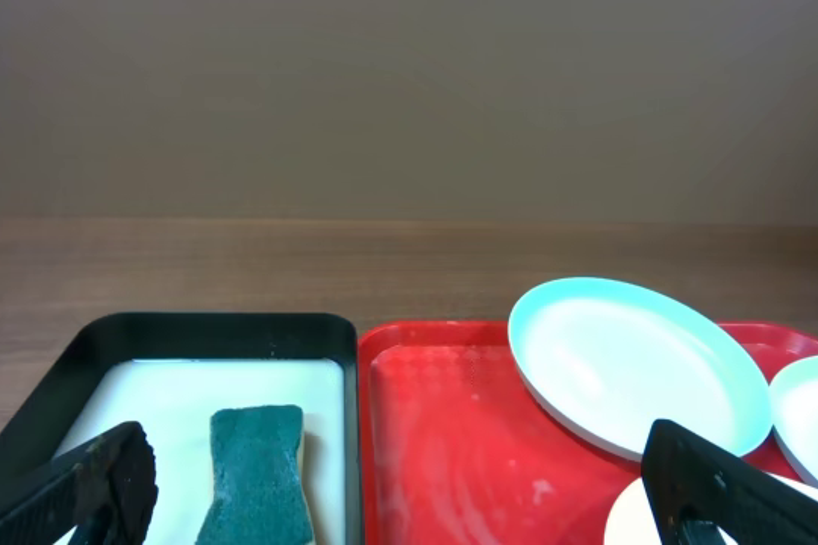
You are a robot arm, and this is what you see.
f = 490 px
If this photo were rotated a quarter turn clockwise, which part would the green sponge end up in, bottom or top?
top
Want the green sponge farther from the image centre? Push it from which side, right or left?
right
